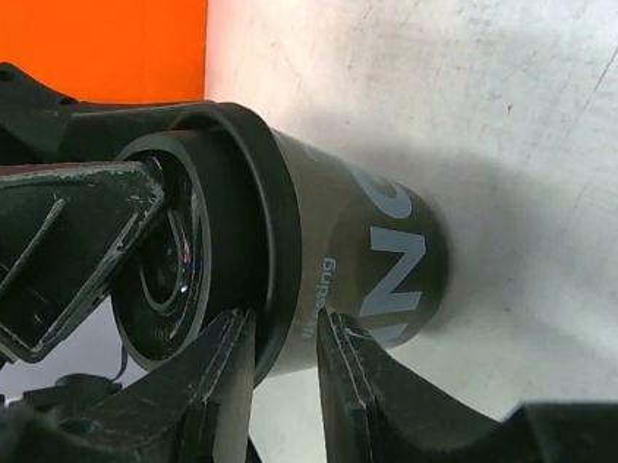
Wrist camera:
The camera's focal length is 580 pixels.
i need the depth for the point at 274,356

15.7 cm

Judging from the image, how far is the point at 401,161 from the point at 262,198?

10.5 cm

Along the viewing direction, how far away is the point at 401,161?

24.3 cm

